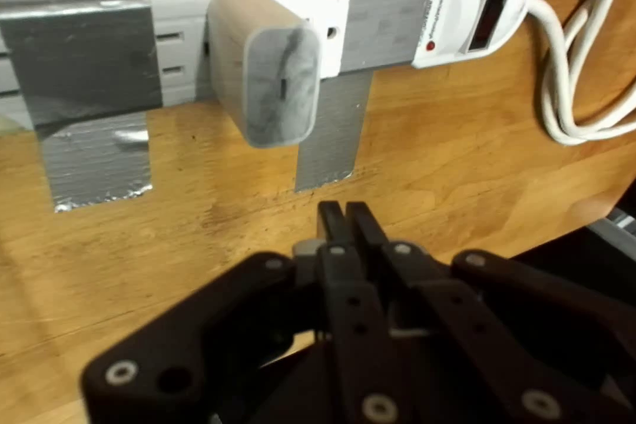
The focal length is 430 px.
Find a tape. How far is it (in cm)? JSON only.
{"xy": [81, 43], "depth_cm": 14.5}
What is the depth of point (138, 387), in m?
0.079
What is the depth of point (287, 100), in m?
0.145
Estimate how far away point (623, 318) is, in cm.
9.8
